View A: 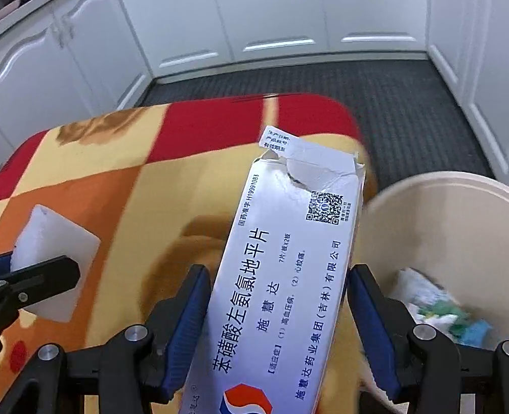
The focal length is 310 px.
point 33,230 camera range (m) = 0.133
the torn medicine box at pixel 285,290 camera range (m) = 0.101
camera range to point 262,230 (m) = 0.111
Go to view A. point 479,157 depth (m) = 0.805
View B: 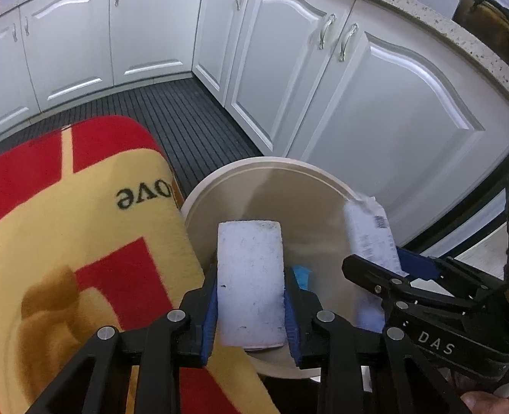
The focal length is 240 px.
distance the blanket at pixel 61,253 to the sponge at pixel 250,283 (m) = 0.131
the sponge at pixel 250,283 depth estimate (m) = 0.089
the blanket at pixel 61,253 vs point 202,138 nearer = blanket at pixel 61,253
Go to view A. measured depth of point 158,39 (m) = 1.316
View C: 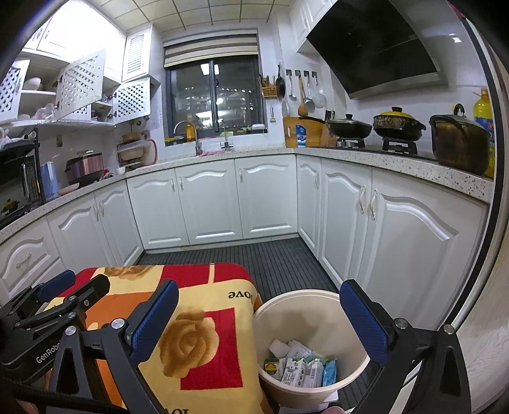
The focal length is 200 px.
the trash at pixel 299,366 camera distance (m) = 0.388
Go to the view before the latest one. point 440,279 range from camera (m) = 0.141
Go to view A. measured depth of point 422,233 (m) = 0.354
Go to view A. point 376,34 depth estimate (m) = 1.149
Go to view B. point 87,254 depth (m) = 0.123
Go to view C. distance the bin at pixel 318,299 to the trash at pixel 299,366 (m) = 0.180
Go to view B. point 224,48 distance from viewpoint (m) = 0.845
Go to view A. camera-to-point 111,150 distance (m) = 0.348
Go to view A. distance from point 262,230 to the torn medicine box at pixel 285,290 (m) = 0.023
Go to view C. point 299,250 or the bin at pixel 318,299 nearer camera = bin at pixel 318,299
